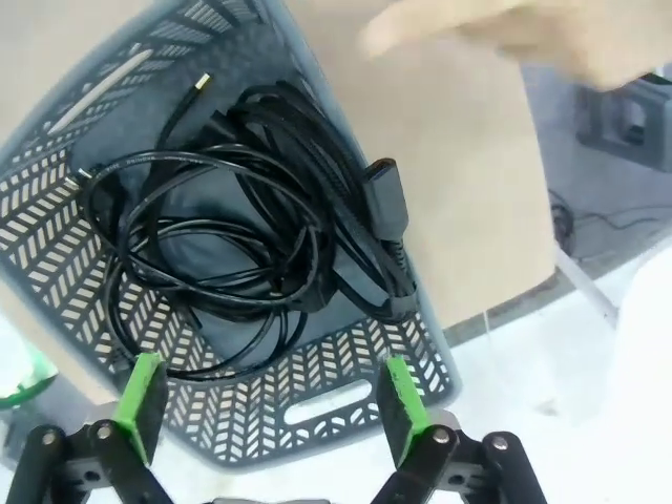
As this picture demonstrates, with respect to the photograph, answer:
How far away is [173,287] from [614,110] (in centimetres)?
151.4

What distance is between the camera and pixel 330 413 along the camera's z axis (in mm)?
305

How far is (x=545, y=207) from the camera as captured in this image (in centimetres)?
33.0

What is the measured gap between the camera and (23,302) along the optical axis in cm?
18.6

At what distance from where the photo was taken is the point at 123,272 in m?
0.268

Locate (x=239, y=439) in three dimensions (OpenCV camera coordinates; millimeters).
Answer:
(-89, 163, 320)

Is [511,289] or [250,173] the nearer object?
[250,173]

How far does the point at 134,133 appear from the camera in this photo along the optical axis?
0.842ft

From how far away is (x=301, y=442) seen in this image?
0.295m

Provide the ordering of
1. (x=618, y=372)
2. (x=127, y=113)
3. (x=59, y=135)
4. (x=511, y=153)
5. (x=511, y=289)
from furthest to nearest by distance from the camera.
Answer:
(x=618, y=372)
(x=511, y=289)
(x=511, y=153)
(x=127, y=113)
(x=59, y=135)

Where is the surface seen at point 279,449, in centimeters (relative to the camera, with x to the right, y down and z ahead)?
(-4.8, 16.0, 29.7)

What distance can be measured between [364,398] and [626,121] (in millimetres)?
1495

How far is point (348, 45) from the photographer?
0.810ft

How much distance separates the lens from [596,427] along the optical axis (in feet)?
3.392

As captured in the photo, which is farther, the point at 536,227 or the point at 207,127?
the point at 536,227

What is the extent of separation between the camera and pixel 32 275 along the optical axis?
194 mm

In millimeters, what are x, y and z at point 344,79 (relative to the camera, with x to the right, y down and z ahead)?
(6, -135, 260)

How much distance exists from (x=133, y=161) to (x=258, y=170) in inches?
3.52

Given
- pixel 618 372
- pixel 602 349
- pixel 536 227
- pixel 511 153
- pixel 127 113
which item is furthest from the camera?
pixel 602 349

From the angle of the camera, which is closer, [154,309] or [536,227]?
[154,309]

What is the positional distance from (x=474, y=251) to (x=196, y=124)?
267 mm

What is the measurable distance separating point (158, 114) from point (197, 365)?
22.6cm

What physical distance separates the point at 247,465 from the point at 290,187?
9.31 inches
